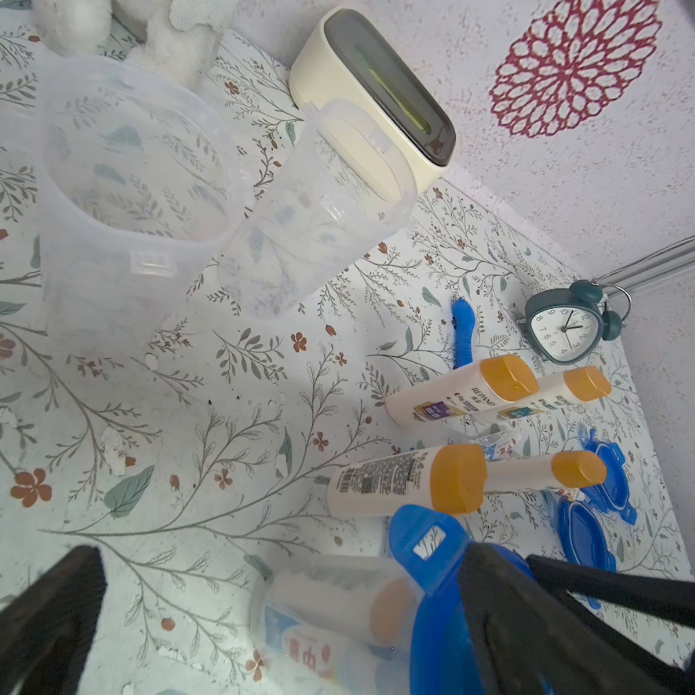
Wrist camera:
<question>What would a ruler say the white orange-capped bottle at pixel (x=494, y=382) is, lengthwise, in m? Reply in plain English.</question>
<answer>Somewhere around 0.117 metres.</answer>
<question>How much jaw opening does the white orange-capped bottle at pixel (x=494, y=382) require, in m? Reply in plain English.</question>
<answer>Roughly 0.035 metres.</answer>
